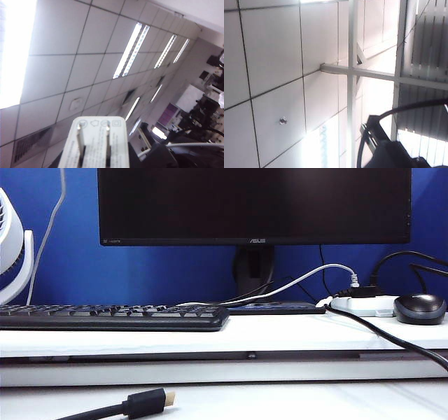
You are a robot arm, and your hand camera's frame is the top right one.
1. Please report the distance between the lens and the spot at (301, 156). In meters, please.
2.22
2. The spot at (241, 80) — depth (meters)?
1.56
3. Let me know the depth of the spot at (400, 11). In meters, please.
1.80
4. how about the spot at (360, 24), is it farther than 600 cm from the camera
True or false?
False
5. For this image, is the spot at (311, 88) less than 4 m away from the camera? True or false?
True
